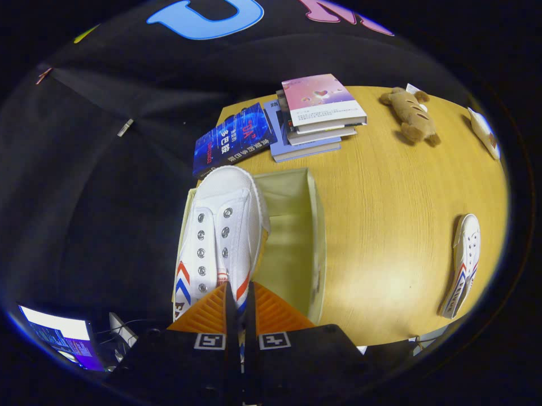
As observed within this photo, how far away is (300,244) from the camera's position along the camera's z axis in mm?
353

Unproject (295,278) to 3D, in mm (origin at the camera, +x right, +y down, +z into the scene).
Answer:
(52, 165, 329)

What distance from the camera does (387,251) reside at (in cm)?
29.2

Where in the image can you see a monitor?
[62,335]

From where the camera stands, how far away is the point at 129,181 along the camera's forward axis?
2.059 feet

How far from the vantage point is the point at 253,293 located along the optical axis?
4.52 inches

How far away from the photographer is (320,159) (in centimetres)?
42.7

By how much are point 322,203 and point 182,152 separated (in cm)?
79.4

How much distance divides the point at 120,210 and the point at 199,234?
70.7 centimetres

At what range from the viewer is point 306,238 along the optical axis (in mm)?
353

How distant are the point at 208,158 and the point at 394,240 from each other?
0.52 meters

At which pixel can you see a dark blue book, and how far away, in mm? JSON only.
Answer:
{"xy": [231, 138], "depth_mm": 479}

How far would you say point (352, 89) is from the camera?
18.60 inches

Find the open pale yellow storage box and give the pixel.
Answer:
(313,237)

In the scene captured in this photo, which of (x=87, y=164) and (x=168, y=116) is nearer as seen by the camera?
(x=87, y=164)

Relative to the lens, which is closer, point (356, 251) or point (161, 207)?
point (356, 251)

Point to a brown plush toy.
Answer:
(409, 115)

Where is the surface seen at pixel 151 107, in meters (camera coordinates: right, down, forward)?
(-0.546, -0.541, 0.637)

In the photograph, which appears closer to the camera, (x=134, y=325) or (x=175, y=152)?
(x=134, y=325)

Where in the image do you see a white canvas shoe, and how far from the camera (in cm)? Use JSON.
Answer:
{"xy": [223, 225], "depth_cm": 14.4}

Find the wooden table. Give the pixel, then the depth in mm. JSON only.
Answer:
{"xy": [395, 214], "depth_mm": 310}

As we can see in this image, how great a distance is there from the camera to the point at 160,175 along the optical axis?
76.0cm

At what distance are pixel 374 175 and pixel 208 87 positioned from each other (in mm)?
757
